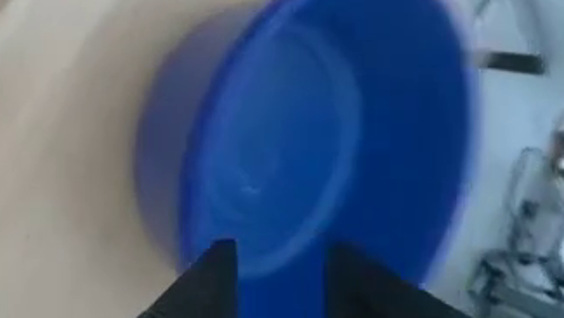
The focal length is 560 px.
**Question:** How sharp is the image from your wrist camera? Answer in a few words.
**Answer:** Blurry and out of focus.

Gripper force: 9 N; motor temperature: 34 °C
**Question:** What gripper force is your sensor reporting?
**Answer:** My gripper force sensor reads 9 N.

**Question:** What's the distance to the bowl at pixel (x=328, y=141) from the camera position? Report lengths in metres.
**Answer:** 0.218 m or so.

**Question:** What's the distance between point (x=434, y=25) and point (x=344, y=226)? Report lengths in metres.
**Answer:** I get 0.083 m.

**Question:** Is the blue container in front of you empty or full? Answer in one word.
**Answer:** Empty

**Question:** Depth estimate for point (x=434, y=25), please. Report lengths in metres.
**Answer:** Looks like 0.181 m.

**Question:** I'm wondering how far point (x=491, y=172) is from the bowl at pixel (x=328, y=141). Report lengths in metres.
**Answer:** The distance is about 2.300 m.

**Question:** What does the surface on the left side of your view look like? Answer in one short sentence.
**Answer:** It is a plain, pale beige surface.

